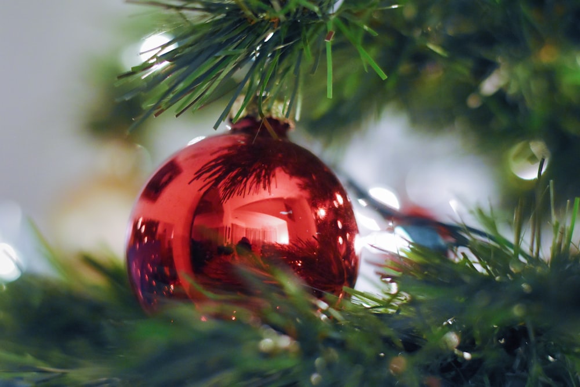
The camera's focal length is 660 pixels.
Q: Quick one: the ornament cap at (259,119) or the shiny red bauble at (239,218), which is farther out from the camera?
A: The more distant is the ornament cap.
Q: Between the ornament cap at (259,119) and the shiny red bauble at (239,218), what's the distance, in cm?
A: Roughly 4.1 cm in a straight line.
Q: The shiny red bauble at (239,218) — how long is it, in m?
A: I make the shiny red bauble at (239,218) about 0.059 m.
